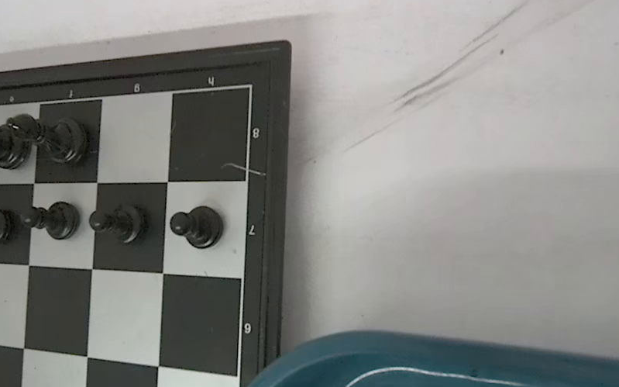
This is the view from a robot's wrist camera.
In this image, the depth of pixel (210, 122) is roughly 211 mm.
The range from the camera to pixel (330, 92) is 220 mm.
From the look of it, pixel (534, 124) is 198 mm from the camera.
From the look of it, pixel (416, 313) is 199 mm from the camera.
